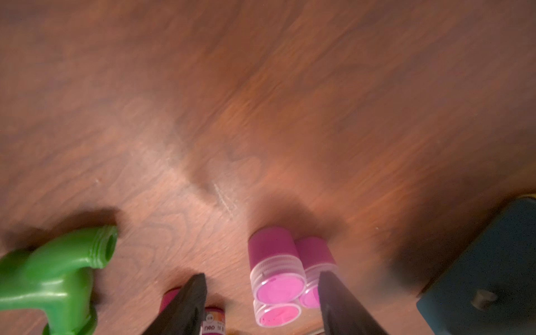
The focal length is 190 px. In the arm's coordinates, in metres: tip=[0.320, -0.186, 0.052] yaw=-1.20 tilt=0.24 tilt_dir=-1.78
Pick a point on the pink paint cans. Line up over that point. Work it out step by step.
Pink paint cans: at (275, 267)
Where the gripper would land: (253, 222)
Offset right in the image ≈ 0.008 m
Offset up in the image ≈ -0.006 m
Image right, in the arm's axes = (cos(yaw), sin(yaw)) = (cos(-1.20), sin(-1.20)) = (0.362, -0.932)
Image up, in the arm's axes = (-sin(yaw), cos(yaw)) = (0.932, 0.362)
Move = offset right * image right + offset up * image up = 0.008 * (0.362, -0.932) + (-0.006) * (0.932, 0.362) = (-0.003, -0.010) m
Goal = tip + move = (0.320, -0.186) + (-0.003, -0.010) = (0.317, -0.196) m
Length of the move = sqrt((-0.003)^2 + (-0.010)^2) = 0.010 m
Lined up before the move (within 0.02 m)? 0.010 < 0.02, so yes
